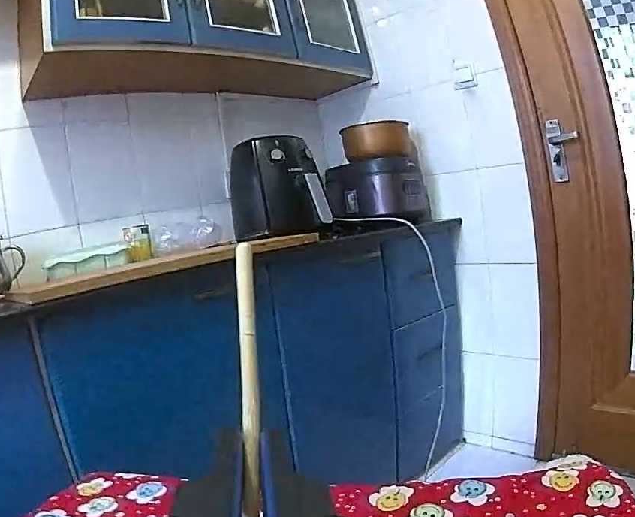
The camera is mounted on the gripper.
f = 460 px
From the look of it, the surface at (398, 441) is 1.25 m from the camera.
In camera coordinates, the surface at (615, 263) has a depth of 1.11 m.
Relative to the camera, the surface at (308, 171) sits at a depth of 1.23 m.
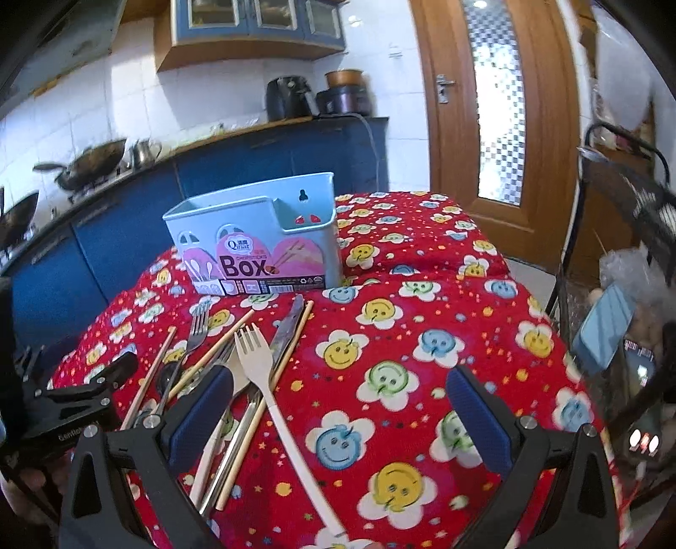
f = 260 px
From the look of it, the surface at (267, 182) is 0.26 m from the camera.
In camera coordinates, the surface at (280, 270) has a depth of 0.26 m.
Relative to the camera, the surface at (148, 158) sits at a depth of 0.79 m.
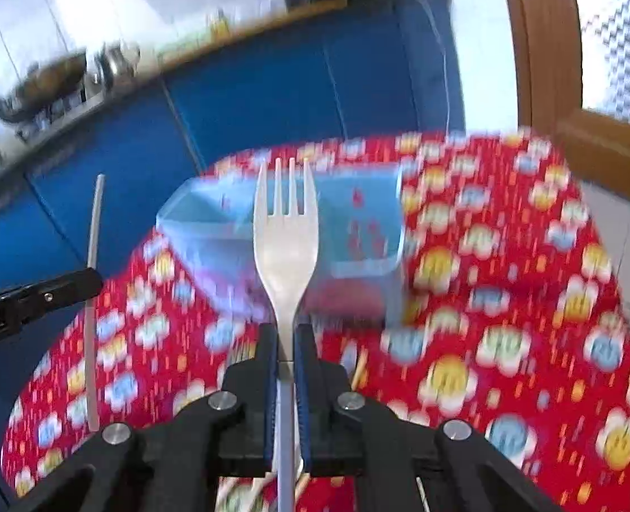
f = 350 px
From the look of it, the surface at (472, 71) is 1.28 m from the camera.
In camera coordinates, the surface at (520, 94) has a depth of 1.16 m.
Relative to the camera, the surface at (297, 102) sits at a depth of 0.91 m.
